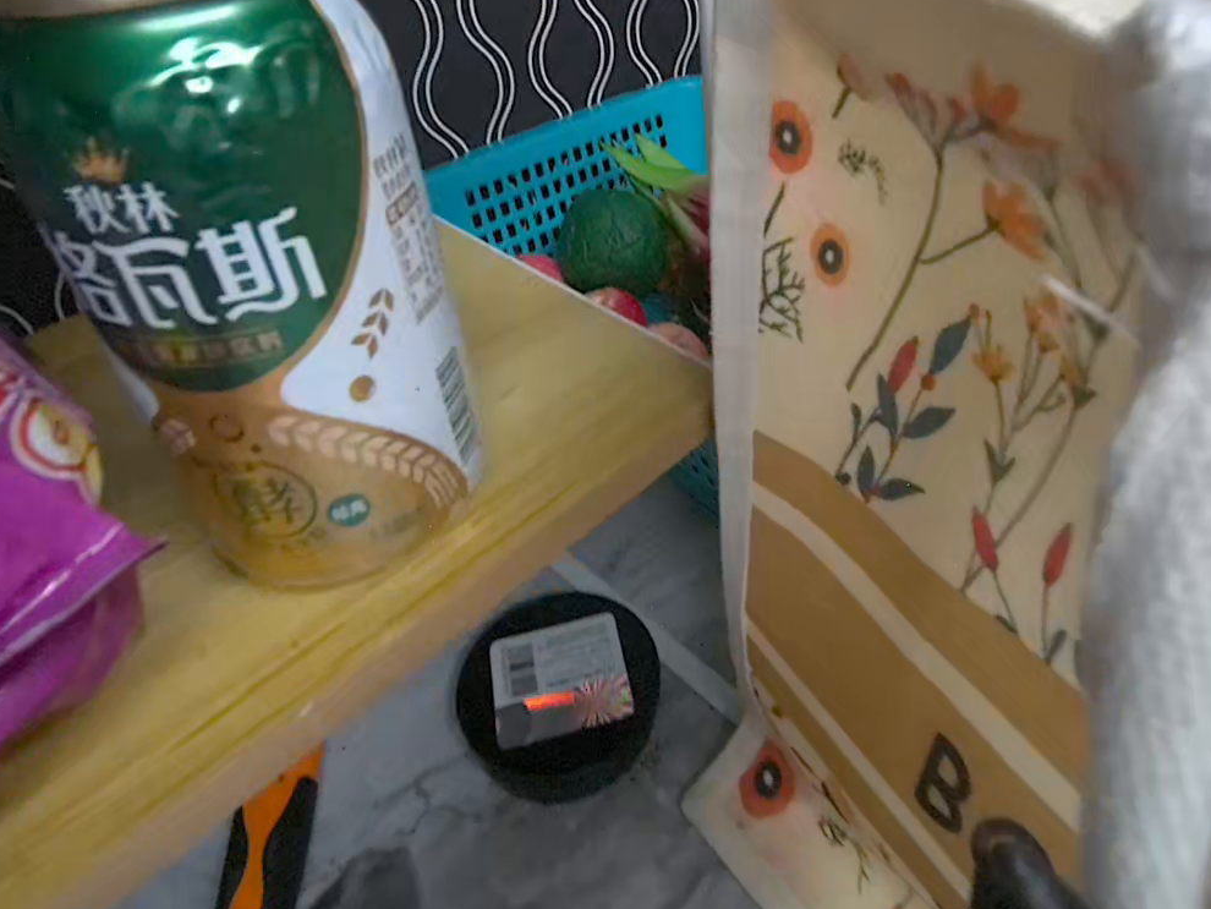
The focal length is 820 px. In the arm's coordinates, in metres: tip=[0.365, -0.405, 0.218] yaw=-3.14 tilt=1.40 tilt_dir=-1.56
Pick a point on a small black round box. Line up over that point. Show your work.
Small black round box: at (555, 696)
Going straight down, the gripper lands: below the picture
Error right in the picture ~ -0.064 m
Error up in the picture ~ 0.161 m
Picture right, in the arm's axes = (cos(yaw), sin(yaw)) = (cos(-3.14), sin(-3.14)) = (-1.000, -0.002)
Picture up, in the arm's axes = (-sin(yaw), cos(yaw)) = (0.002, -1.000)
Move = error right * picture right + error up * picture up = -0.064 * (-1.000, -0.002) + 0.161 * (0.002, -1.000) = (0.064, -0.161) m
New position = tip + move = (0.365, -0.405) + (0.064, -0.161) = (0.429, -0.566) m
Distance to move = sqrt(0.064**2 + (-0.161)**2) = 0.173 m
Lined up before the move (within 0.02 m)? 0.173 >= 0.02, so no
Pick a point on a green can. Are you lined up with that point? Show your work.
Green can: at (231, 250)
Going straight down, the gripper lands: below the picture
Error right in the picture ~ -0.073 m
Error up in the picture ~ 0.079 m
Picture right, in the arm's axes = (cos(yaw), sin(yaw)) = (cos(-3.14), sin(-3.14)) = (-1.000, -0.002)
Picture up, in the arm's axes = (-sin(yaw), cos(yaw)) = (0.002, -1.000)
Move = error right * picture right + error up * picture up = -0.073 * (-1.000, -0.002) + 0.079 * (0.002, -1.000) = (0.073, -0.079) m
New position = tip + move = (0.365, -0.405) + (0.073, -0.079) = (0.438, -0.484) m
Distance to move = sqrt(0.073**2 + (-0.079)**2) = 0.108 m
Lined up (within 0.02 m)? 0.108 >= 0.02, so no
